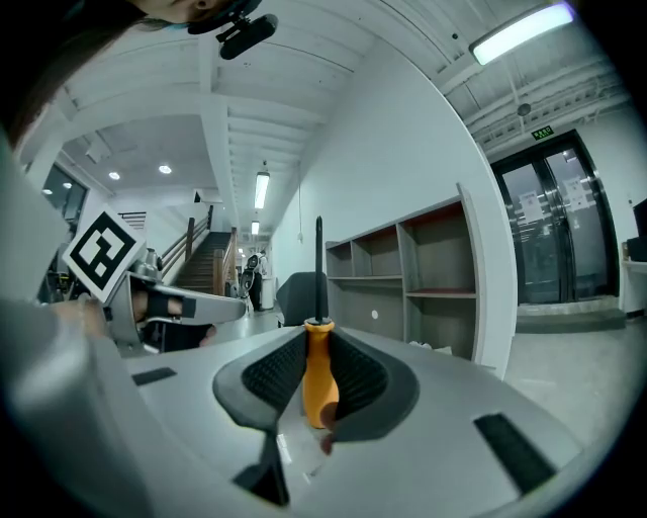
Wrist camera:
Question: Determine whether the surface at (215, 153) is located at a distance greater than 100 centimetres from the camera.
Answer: Yes.

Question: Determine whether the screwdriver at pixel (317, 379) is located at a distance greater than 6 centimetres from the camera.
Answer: Yes.

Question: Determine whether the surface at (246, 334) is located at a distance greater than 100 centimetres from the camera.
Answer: Yes.

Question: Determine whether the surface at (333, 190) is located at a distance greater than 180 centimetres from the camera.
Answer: No.

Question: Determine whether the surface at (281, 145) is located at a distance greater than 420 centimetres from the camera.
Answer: No.

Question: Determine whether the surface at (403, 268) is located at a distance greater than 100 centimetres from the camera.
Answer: No.

